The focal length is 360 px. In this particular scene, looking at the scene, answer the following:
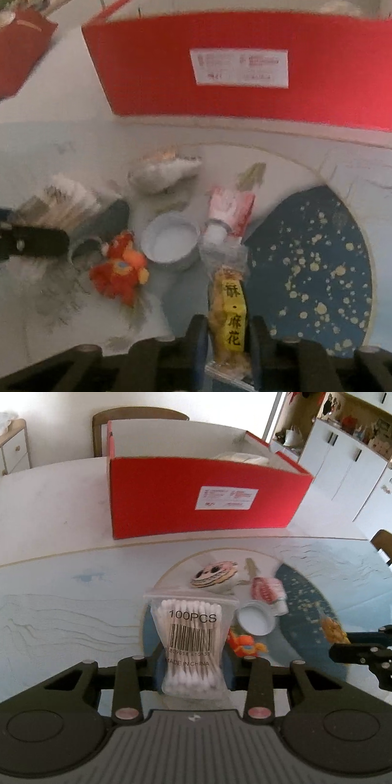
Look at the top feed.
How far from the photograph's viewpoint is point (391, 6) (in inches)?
10.57

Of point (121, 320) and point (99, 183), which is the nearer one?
point (121, 320)

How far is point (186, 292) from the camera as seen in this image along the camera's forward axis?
0.219 metres

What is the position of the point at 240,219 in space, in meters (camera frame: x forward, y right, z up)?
(0.227, 0.028, -0.015)

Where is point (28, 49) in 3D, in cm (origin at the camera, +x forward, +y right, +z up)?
(54.1, -29.0, 25.9)

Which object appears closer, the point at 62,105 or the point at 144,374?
the point at 144,374

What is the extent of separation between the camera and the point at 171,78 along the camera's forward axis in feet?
1.013

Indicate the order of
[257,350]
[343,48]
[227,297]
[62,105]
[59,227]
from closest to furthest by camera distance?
[257,350] < [227,297] < [59,227] < [343,48] < [62,105]

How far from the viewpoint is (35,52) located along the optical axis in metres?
0.546

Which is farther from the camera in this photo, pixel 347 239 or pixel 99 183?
pixel 99 183

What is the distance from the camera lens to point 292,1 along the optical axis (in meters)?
0.398

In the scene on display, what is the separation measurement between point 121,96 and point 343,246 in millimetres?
246

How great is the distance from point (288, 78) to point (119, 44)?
0.146 metres

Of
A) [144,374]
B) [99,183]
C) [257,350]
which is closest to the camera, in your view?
[144,374]

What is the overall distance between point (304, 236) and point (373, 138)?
0.400ft

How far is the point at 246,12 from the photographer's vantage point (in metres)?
0.237

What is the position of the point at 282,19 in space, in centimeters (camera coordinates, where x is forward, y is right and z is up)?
(23.3, 5.9, 12.9)

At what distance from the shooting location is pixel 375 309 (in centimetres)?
18.5

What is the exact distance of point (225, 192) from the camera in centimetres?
23.4

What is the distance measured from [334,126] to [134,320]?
227 mm

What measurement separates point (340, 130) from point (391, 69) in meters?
0.075

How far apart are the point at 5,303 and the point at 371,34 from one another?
0.333m

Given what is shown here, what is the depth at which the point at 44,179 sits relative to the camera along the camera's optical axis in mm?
326
